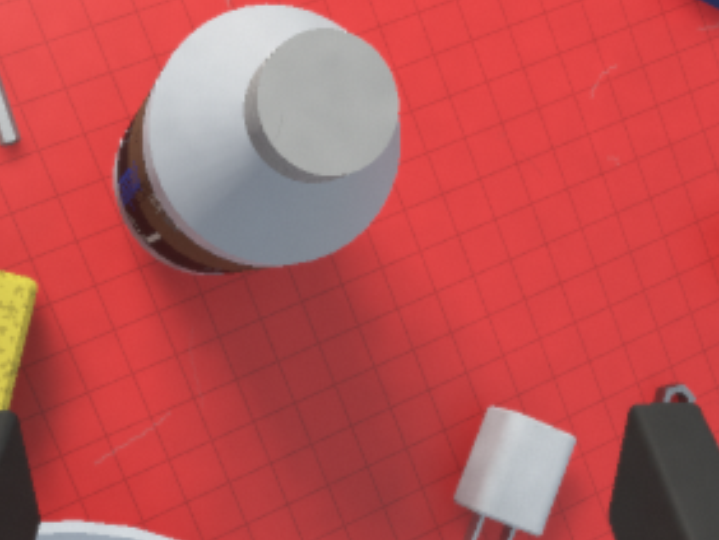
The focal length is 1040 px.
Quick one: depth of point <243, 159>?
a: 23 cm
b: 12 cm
a
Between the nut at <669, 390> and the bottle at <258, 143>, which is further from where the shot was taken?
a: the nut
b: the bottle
a
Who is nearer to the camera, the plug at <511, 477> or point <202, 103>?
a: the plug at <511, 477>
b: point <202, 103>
b
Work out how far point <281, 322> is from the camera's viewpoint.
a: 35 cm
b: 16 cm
a
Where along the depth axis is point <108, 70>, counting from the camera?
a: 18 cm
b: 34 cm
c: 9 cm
b
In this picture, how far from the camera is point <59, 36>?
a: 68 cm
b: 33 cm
b
